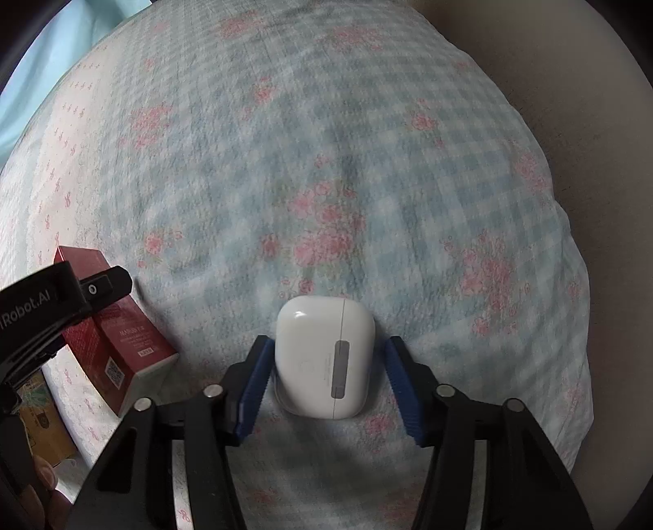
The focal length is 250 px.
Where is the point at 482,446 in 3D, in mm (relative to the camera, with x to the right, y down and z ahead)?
(101, 108, 111)

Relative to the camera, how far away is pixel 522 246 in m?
0.115

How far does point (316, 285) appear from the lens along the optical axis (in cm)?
11.6

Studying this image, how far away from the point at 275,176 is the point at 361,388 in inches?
4.28

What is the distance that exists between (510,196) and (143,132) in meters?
0.250

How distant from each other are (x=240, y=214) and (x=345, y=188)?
54 mm

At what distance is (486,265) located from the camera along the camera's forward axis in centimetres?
11.4

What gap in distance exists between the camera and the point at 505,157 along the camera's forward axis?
11.8 cm

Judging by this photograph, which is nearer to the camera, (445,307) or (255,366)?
(255,366)

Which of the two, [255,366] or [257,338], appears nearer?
[255,366]

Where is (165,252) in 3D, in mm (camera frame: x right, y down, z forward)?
(-91, -15, 119)

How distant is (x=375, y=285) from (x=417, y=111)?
0.355 ft

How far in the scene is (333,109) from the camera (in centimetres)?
11.6

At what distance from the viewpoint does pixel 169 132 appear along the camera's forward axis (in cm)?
12.0

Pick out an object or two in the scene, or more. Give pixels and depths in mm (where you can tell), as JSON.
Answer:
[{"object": "white earbud case", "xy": [325, 359], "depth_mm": 99}, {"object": "spread", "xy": [327, 163], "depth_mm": 116}, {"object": "cardboard box", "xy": [41, 420]}]

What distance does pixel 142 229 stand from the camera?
0.393ft

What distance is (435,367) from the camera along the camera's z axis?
11.4 cm
